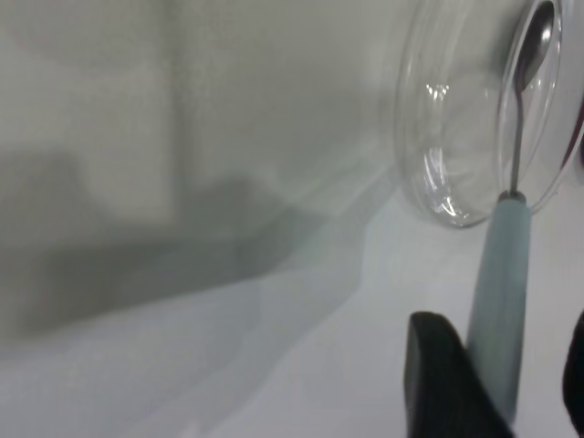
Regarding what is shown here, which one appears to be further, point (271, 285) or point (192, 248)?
point (271, 285)

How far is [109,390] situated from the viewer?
0.369 feet

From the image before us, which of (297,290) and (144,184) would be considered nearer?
(144,184)

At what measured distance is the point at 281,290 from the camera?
0.467 ft

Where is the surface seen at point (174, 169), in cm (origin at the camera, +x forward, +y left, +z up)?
(10.8, 2.4, 1.1)

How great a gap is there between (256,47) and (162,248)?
4.5cm

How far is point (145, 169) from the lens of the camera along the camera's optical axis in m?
0.103

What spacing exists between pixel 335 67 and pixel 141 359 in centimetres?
7.8

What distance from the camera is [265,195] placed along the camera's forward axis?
0.128 metres

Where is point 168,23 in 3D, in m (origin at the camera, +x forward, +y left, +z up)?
(0.098, 0.022, 0.035)

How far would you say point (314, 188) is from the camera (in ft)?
0.457

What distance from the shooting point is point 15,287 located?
0.303 ft

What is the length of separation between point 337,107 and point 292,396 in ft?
0.270

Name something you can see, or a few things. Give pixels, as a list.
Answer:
- pale handle [502,265]

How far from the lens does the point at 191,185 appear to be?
11.2cm

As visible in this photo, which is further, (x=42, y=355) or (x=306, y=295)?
(x=306, y=295)

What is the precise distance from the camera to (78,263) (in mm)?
99

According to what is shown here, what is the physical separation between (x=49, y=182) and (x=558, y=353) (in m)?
0.355
